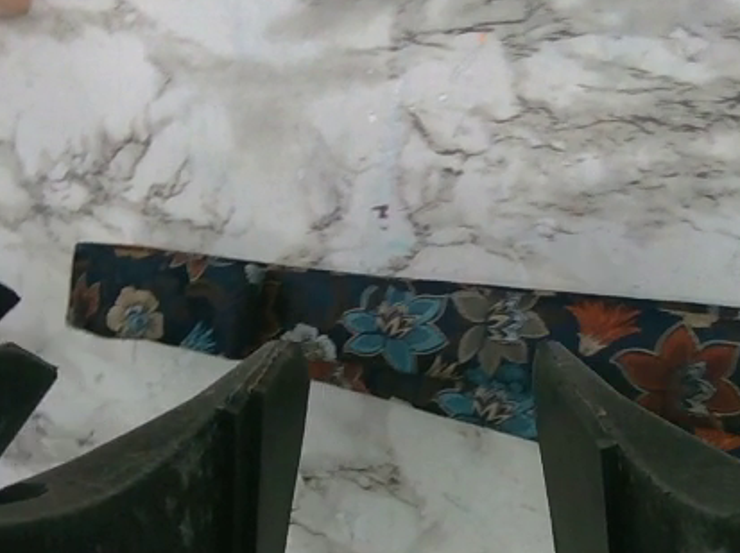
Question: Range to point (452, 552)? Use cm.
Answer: The camera is 25.2 centimetres from point (452, 552).

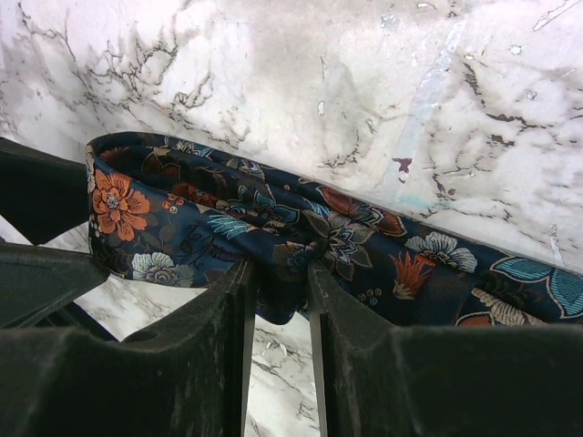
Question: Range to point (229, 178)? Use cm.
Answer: The camera is 16.2 centimetres from point (229, 178).

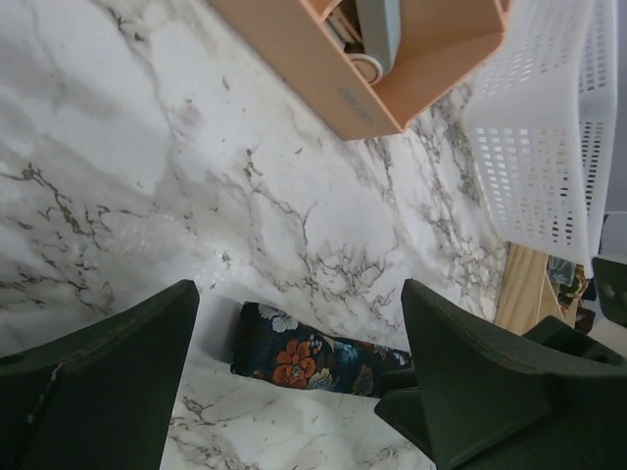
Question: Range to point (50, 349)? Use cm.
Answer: The camera is 8.3 centimetres from point (50, 349).

